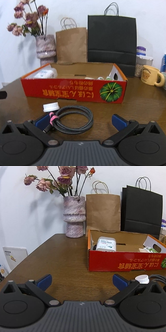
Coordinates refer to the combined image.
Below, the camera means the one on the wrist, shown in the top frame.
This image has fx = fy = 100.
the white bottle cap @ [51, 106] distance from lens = 210 mm
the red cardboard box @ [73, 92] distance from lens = 265 mm
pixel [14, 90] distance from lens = 367 mm
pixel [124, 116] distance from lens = 208 mm
